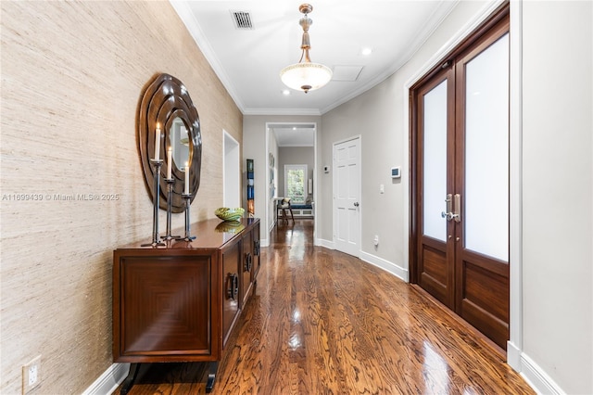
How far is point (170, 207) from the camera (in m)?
1.558
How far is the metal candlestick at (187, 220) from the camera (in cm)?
161.6
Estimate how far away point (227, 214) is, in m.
2.668
